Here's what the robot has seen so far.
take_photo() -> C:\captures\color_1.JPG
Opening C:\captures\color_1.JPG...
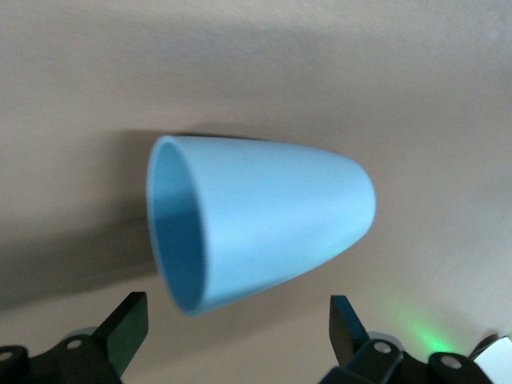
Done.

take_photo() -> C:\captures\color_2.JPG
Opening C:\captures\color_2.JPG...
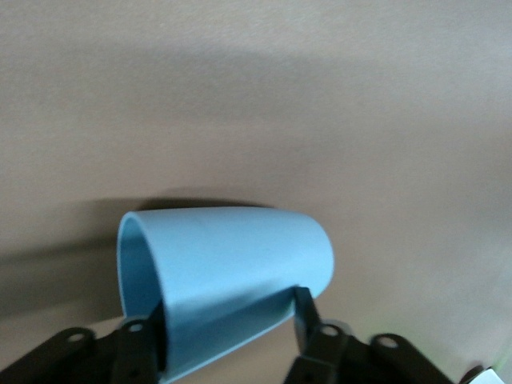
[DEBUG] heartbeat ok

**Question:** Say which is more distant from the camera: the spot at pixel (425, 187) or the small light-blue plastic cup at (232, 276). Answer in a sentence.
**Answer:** The spot at pixel (425, 187) lies farther out.

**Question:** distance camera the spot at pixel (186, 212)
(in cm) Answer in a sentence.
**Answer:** It's 14.0 centimeters away.

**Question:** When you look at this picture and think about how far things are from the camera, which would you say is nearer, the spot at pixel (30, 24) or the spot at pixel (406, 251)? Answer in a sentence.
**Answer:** The spot at pixel (30, 24) is nearer.

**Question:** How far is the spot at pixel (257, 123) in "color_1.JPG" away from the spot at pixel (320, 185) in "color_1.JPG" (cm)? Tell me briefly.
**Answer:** Around 5.8 centimeters, point to point.

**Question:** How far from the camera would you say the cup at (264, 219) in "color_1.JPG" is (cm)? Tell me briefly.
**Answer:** About 11.0 centimeters from the camera.

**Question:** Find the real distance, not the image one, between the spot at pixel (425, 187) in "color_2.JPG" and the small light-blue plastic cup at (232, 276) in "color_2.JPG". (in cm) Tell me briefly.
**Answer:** 22.0 centimeters or so.

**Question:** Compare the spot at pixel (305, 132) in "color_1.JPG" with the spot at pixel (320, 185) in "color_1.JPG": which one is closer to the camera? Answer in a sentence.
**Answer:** The spot at pixel (320, 185) in "color_1.JPG" is nearer the lens.

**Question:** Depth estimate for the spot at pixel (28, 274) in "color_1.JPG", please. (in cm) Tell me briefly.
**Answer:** Close to 15.1 centimeters.

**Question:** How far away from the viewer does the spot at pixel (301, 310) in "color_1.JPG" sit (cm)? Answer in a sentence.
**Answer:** The depth is 26.7 centimeters.

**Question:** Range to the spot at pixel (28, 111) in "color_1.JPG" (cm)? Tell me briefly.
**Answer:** Looks like 12.2 centimeters.

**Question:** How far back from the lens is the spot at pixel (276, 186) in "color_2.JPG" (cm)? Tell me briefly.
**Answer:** About 19.7 centimeters from the camera.

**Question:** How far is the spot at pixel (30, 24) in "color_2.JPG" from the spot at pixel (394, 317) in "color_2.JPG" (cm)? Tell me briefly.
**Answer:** Close to 38.4 centimeters.

